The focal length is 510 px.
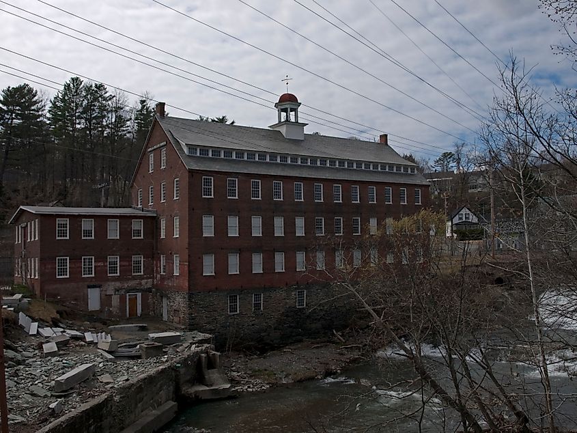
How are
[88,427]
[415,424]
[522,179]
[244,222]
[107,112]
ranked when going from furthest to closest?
1. [107,112]
2. [244,222]
3. [415,424]
4. [88,427]
5. [522,179]

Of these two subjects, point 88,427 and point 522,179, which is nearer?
point 522,179

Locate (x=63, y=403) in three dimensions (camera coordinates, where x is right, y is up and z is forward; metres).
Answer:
(-7.00, -5.82, 15.96)

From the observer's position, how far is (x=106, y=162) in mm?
60312

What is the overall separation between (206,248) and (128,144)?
3408cm

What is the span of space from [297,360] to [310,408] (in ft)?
27.0

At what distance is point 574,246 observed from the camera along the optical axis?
12.2m

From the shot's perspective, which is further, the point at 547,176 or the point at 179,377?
the point at 179,377

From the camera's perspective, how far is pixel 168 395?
21.7 m

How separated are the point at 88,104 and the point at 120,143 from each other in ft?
18.4

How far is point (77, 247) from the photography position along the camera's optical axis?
32.9 m

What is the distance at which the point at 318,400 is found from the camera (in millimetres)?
23531

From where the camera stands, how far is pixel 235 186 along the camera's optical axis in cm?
3431

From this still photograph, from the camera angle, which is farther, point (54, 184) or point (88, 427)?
point (54, 184)

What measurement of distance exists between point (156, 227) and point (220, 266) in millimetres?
6406

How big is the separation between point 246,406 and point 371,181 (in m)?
23.5

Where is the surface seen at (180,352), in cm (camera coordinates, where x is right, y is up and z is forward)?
(-524, -661, 2484)

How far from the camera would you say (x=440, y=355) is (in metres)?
28.9

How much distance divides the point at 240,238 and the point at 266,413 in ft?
47.3

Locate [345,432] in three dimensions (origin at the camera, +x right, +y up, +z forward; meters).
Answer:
(2.05, -7.81, 18.50)

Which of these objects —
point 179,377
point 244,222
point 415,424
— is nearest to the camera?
point 415,424

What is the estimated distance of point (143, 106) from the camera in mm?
63031

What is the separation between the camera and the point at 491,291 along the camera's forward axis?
817 inches
